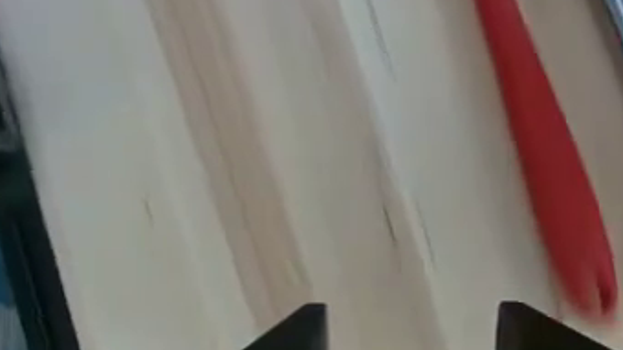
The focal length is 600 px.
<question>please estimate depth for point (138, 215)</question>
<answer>About 24.2 cm from the camera.</answer>
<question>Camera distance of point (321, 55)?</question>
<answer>Its depth is about 24.1 cm.</answer>
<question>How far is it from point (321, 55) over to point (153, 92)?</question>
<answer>I get 6.9 cm.</answer>
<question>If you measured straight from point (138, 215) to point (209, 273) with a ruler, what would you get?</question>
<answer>roughly 3.7 cm</answer>
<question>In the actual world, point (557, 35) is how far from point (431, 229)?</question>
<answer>That's roughly 9.0 cm.</answer>
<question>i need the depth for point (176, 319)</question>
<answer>The depth is 23.3 cm.</answer>
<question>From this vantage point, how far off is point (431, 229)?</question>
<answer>It's 22.4 cm away.</answer>
